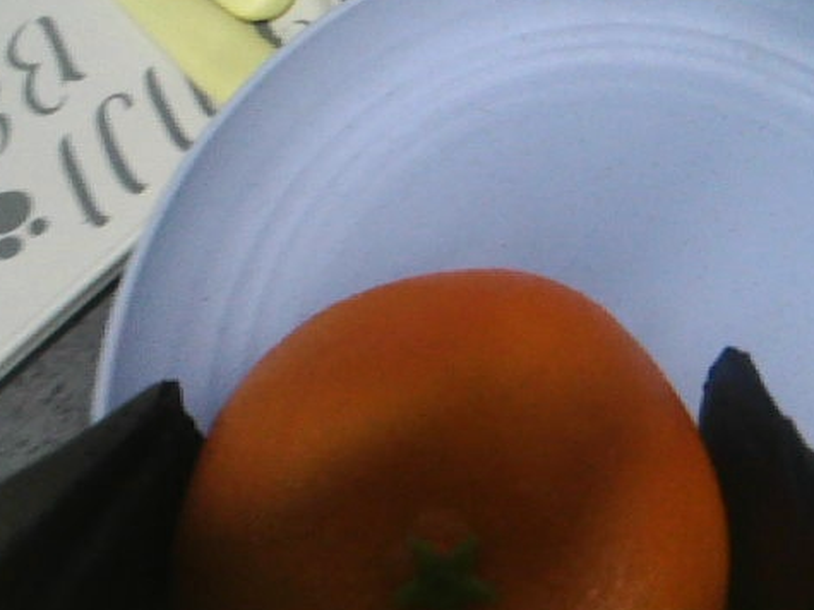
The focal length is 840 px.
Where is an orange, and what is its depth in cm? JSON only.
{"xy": [454, 511], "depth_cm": 8.9}
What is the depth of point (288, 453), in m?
0.094
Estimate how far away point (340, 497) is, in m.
0.090
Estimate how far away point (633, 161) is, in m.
0.216
